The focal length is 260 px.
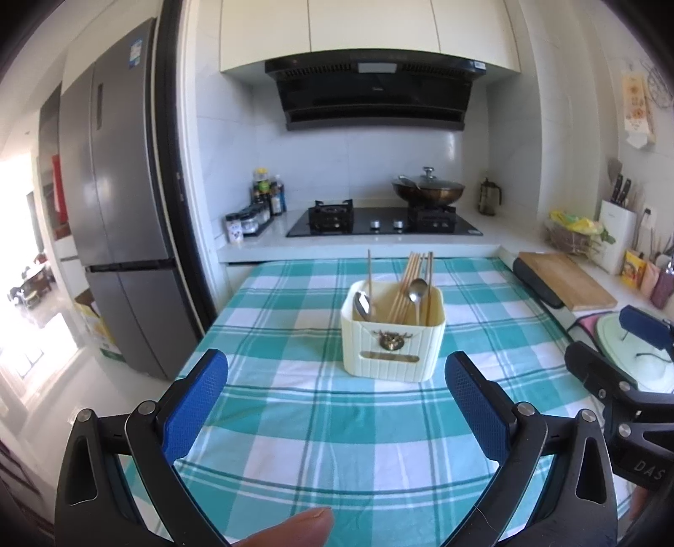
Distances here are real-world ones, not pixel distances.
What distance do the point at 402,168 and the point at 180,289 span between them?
1192 millimetres

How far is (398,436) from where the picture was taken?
0.32 metres

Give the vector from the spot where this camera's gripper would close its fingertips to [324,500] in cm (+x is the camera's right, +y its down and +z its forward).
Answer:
(-1.3, 24.4, 10.7)

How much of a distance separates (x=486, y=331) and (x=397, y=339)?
274mm

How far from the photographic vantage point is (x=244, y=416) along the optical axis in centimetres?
36.0

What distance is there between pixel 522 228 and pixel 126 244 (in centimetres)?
172.8

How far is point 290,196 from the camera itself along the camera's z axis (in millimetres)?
1348

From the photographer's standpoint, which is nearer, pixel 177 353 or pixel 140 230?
pixel 140 230

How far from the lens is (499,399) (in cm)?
7.0

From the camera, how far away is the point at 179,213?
29.52 inches

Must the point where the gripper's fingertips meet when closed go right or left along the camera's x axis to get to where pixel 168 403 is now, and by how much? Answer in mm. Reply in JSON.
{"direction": "left", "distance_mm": 57}

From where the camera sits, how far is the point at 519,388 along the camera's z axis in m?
0.35

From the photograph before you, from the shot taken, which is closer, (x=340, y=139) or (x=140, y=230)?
(x=140, y=230)

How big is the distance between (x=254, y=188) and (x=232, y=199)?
208 millimetres

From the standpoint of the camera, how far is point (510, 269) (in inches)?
28.44

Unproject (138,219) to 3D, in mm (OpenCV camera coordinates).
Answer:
(-771, -231, 791)

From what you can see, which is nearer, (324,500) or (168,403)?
(168,403)

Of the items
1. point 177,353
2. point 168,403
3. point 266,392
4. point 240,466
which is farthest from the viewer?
point 177,353

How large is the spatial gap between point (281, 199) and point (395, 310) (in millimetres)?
1022

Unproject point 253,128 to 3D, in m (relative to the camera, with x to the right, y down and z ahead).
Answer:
(-0.426, -0.790, 1.154)

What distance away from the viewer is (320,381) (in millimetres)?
429

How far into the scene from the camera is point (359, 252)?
2.799ft

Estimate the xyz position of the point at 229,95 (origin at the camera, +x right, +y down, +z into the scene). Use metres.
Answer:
(-0.457, -0.797, 0.860)

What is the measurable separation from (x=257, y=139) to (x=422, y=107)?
33.86 inches

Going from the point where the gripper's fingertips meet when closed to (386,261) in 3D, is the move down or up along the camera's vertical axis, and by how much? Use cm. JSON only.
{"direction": "up", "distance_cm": 8.8}

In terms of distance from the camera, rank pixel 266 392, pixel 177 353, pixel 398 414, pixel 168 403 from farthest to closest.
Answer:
pixel 177 353 > pixel 266 392 > pixel 398 414 > pixel 168 403

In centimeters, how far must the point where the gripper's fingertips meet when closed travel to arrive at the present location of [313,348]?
39.2
